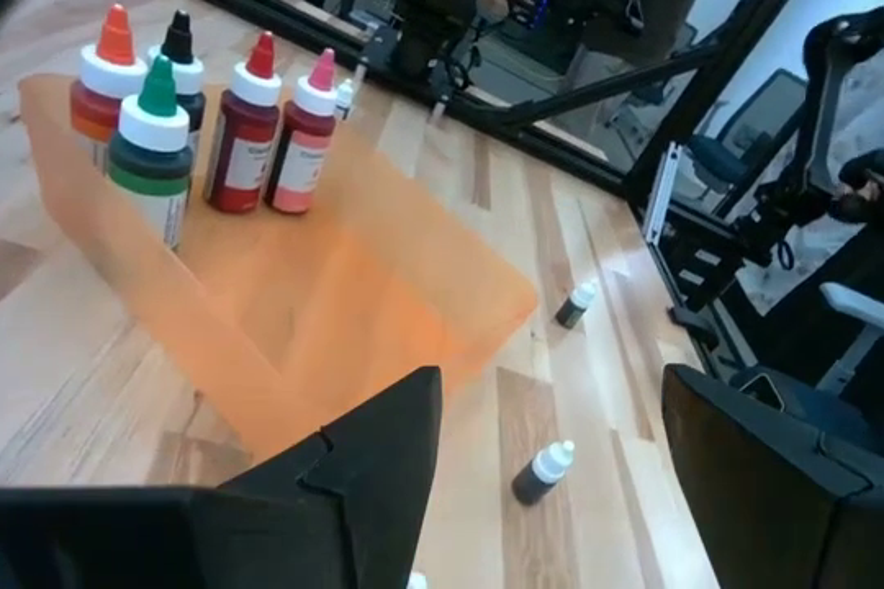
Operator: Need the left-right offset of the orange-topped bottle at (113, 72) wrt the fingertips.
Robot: 8.1 inches left
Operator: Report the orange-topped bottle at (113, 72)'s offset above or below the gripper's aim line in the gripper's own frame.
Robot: 2.9 inches up
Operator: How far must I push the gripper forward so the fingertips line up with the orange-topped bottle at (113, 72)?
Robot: 7.3 inches
